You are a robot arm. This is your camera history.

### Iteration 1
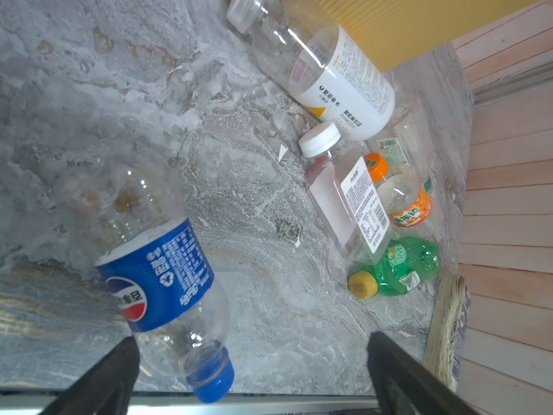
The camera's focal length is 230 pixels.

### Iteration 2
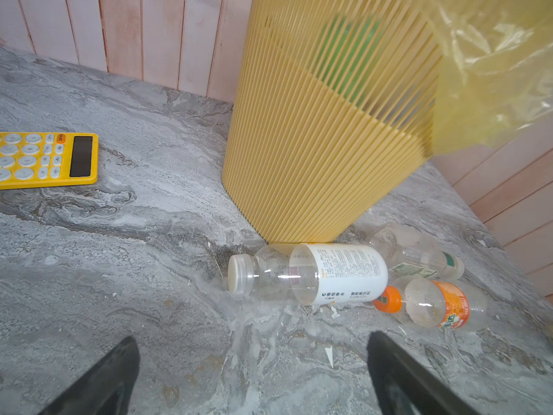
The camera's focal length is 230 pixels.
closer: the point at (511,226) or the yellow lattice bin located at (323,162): the yellow lattice bin located at (323,162)
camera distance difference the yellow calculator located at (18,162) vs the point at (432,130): 6 centimeters
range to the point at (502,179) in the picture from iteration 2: 64 centimeters
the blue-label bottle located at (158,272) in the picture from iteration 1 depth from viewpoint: 12 centimeters
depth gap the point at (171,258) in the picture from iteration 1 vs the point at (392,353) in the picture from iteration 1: 4 centimeters
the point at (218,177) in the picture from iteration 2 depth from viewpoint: 36 centimeters
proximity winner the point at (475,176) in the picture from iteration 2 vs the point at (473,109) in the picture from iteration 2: the point at (473,109) in the picture from iteration 2
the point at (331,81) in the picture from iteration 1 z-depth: 22 centimeters
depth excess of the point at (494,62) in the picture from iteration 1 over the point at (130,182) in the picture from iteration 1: 54 centimeters
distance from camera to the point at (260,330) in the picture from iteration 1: 22 centimeters
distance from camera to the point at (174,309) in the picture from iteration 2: 22 centimeters
